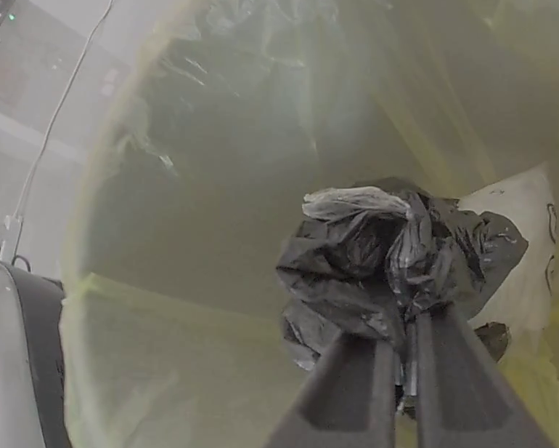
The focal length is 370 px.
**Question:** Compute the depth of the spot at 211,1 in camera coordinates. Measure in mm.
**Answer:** I'd say 134 millimeters.

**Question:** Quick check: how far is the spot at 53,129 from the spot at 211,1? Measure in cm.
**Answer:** Best guess: 98.0 centimeters.

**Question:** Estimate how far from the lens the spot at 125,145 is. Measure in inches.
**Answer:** 5.8 inches from the camera.

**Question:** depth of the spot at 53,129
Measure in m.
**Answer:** Close to 0.931 meters.

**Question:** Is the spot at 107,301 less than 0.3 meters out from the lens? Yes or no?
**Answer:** yes

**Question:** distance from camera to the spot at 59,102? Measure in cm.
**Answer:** Depth: 96.5 centimeters.

